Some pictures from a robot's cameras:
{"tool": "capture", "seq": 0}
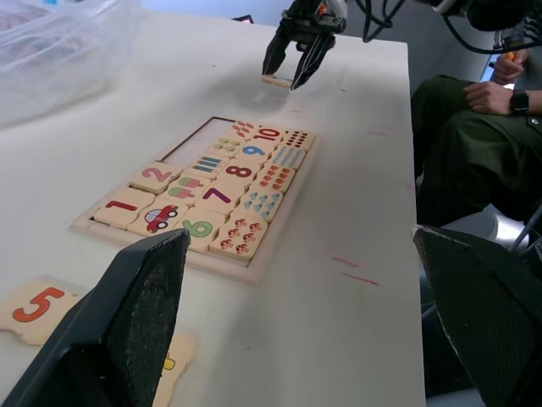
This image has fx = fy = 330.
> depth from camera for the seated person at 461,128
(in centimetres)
approx. 83.5 centimeters
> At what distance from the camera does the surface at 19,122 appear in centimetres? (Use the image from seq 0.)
approx. 32.4 centimeters
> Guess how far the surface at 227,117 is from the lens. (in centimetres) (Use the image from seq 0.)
approx. 36.3 centimeters
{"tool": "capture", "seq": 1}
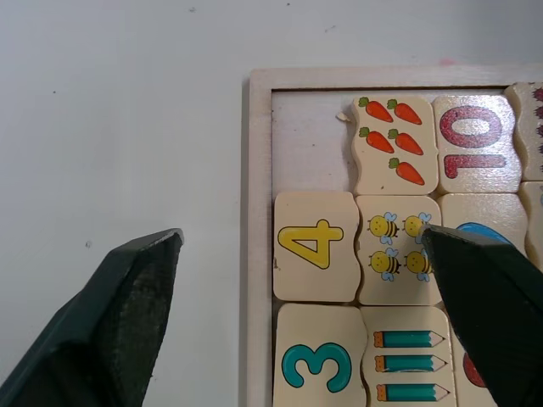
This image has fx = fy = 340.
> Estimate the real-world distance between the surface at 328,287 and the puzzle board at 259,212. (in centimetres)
approx. 3.4 centimeters
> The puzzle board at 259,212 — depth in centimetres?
approx. 11.6 centimeters
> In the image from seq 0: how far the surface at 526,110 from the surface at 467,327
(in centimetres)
approx. 100.5 centimeters
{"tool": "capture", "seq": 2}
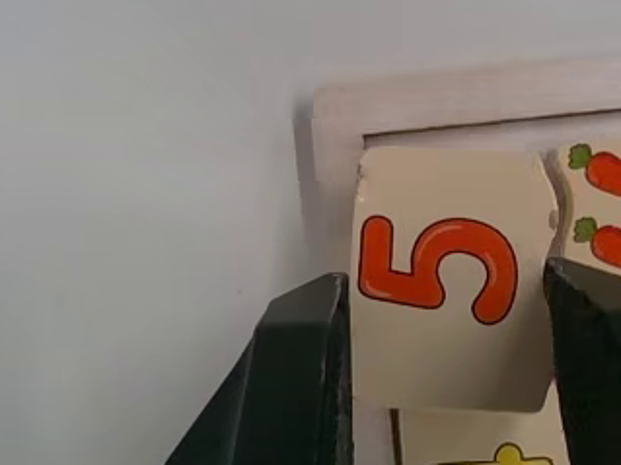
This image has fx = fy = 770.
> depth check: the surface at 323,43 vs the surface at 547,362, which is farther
the surface at 323,43
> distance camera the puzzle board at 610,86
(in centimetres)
approx. 11.8 centimeters
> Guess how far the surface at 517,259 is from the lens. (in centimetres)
approx. 9.8 centimeters
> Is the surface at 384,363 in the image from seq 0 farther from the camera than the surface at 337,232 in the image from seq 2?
yep
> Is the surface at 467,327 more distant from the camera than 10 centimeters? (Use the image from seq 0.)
nope
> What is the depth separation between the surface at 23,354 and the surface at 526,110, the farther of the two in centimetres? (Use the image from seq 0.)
approx. 68.9 centimeters
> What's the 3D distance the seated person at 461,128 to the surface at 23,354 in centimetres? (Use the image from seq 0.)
approx. 94.3 centimeters
